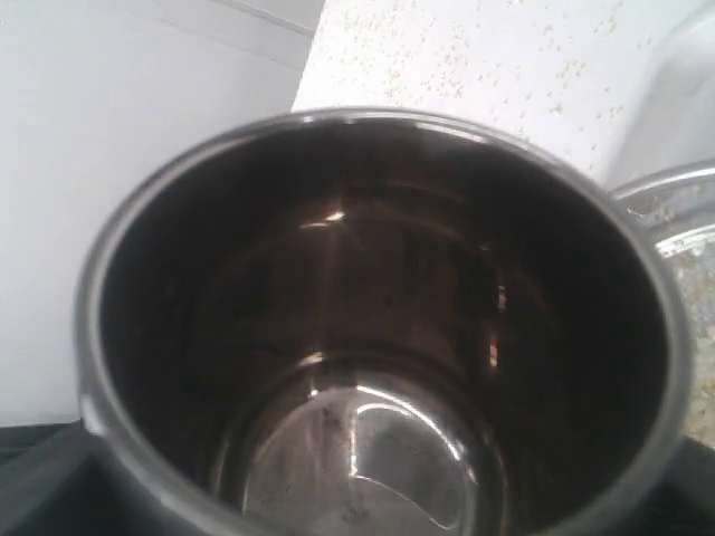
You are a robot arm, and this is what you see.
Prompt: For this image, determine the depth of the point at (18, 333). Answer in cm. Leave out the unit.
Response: 87.6

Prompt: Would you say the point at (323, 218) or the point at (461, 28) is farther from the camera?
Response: point at (461, 28)

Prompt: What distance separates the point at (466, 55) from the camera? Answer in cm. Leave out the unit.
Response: 32.1

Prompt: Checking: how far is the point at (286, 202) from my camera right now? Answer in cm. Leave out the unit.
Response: 11.5

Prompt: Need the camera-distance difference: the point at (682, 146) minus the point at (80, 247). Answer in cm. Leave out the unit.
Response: -64.9

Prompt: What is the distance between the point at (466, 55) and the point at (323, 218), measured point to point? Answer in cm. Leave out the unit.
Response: 23.5

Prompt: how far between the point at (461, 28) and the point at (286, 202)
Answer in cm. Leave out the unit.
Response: 25.5

